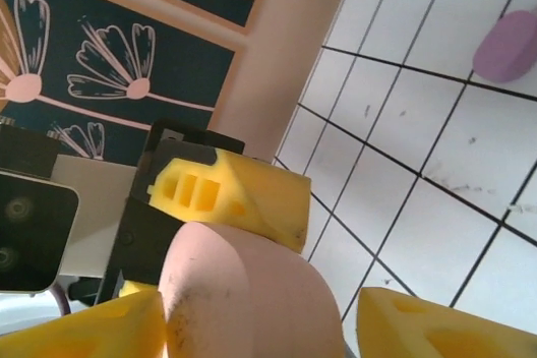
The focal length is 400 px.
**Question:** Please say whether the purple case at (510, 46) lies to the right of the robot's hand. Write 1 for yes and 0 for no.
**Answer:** 1

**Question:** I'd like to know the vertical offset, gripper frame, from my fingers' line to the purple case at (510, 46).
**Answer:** 12 millimetres up

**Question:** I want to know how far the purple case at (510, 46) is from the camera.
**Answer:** Around 327 millimetres

